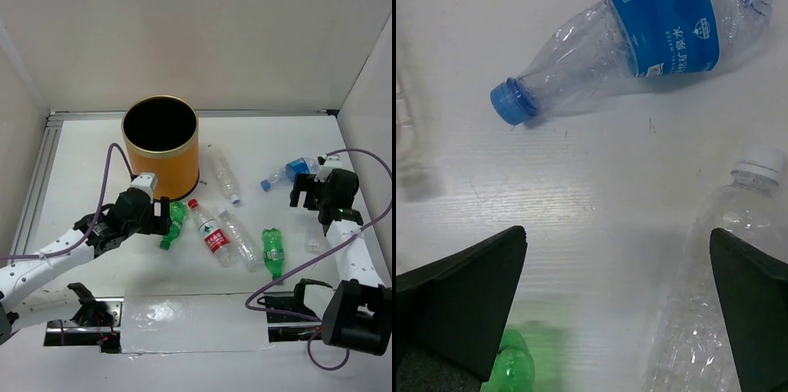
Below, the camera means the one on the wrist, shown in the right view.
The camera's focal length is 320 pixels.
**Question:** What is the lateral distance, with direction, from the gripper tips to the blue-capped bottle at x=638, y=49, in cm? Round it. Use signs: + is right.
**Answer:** +1

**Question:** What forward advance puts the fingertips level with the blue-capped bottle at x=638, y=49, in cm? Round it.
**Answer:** 13

